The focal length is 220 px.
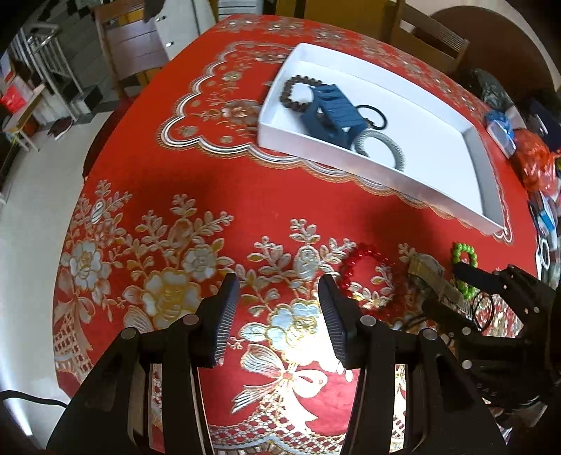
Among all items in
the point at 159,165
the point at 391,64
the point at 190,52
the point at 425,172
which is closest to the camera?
the point at 159,165

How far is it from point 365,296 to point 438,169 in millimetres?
194

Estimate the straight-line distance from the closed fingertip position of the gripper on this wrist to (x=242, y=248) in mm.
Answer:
46

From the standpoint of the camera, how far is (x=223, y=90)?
219 millimetres

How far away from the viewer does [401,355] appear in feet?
0.199

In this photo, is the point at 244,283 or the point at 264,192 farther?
the point at 264,192

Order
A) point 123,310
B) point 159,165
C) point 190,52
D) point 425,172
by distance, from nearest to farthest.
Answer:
point 123,310 < point 159,165 < point 425,172 < point 190,52

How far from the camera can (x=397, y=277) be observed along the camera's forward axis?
16.7cm

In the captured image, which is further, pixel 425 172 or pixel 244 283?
pixel 425 172

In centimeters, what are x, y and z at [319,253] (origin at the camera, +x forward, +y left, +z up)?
(16.7, -3.3, -1.9)

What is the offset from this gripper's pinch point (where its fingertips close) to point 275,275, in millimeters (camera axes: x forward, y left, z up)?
(28, 2, 0)

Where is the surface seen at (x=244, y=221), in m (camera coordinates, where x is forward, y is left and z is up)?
(0.170, 0.027, 0.006)

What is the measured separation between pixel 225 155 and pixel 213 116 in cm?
6.0

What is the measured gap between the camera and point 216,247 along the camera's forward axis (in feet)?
0.527

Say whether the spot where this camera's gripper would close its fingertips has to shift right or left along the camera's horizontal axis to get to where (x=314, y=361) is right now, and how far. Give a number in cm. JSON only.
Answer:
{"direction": "right", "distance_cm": 2.8}

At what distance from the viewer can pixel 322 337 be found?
0.147m

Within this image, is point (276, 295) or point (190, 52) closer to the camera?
point (276, 295)

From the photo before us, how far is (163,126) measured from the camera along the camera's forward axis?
0.638 feet

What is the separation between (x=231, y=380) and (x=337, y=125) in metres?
0.213

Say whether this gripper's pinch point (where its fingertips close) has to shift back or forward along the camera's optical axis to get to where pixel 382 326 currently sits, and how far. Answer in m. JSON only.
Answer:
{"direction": "back", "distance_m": 0.061}

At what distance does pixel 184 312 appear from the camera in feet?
0.468

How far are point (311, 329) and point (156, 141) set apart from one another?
0.753 feet

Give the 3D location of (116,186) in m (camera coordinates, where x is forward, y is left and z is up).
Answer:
(0.168, 0.159, 0.042)

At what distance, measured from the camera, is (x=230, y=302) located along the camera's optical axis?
0.316 feet

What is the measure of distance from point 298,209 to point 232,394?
0.160 m

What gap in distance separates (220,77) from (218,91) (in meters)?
0.034

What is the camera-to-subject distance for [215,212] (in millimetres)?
170
